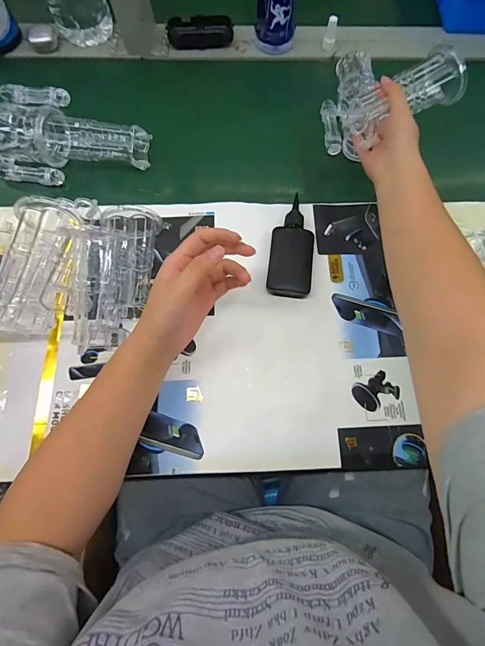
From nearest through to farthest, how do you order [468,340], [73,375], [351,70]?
[468,340]
[73,375]
[351,70]

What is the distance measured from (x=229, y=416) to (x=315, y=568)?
0.540 feet

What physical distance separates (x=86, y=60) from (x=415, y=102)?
0.556 metres

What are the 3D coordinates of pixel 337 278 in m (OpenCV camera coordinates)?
(0.126, -0.060, 0.453)

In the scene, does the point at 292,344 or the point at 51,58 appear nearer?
the point at 292,344

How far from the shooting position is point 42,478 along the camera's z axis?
1.112 feet

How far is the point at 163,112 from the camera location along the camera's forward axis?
0.661 metres

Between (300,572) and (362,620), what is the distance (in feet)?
0.200

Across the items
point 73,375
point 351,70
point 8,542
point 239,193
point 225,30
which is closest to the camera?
point 8,542

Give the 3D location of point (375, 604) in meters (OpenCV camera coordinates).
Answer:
(0.090, 0.186, 0.250)

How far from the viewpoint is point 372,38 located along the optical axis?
579mm

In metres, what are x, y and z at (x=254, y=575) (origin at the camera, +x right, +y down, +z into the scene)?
(0.011, 0.200, 0.304)

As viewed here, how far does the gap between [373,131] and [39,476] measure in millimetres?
525

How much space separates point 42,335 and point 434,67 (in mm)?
578

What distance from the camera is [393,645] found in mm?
227

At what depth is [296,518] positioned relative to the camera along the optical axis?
0.478 meters

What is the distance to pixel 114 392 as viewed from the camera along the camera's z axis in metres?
0.334

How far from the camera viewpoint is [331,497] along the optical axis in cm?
52.4

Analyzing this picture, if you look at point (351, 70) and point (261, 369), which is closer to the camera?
point (261, 369)

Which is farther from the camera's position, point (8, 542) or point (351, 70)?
point (351, 70)

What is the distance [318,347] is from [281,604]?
0.244 m

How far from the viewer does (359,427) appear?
0.407 m

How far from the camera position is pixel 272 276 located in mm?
441
